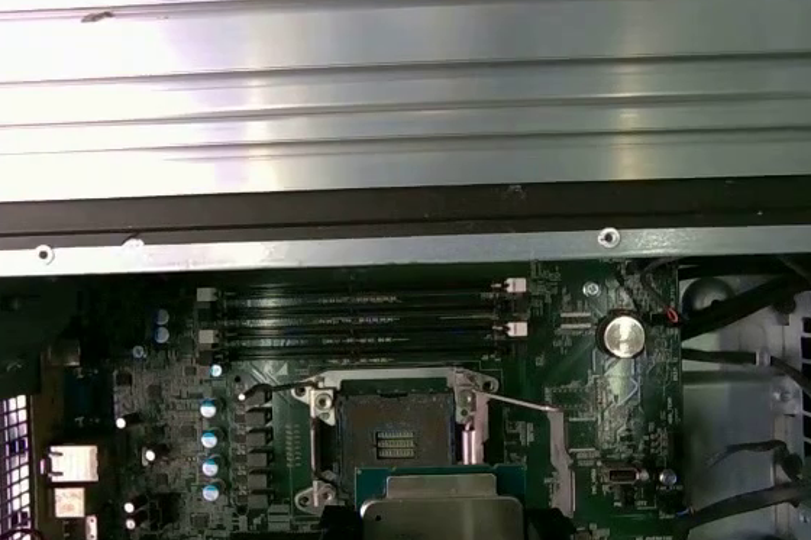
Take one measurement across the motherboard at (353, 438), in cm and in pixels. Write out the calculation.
Physical size ~ 28.3 cm
Edges: (96, 452), (680, 422)
Size in the image = sqrt((680 - 96)**2 + (452 - 422)**2) = 585 px
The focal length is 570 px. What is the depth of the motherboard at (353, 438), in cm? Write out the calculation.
Distance = focal length * physical size / size in the image = 570 * 28.3 / 585 = 27.6 cm
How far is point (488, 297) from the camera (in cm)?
28.1
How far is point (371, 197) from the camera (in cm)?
13.8
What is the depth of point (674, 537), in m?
0.281
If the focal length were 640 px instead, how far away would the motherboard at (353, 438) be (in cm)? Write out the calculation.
Distance = focal length * physical size / size in the image = 640 * 28.3 / 585 = 31.0 cm
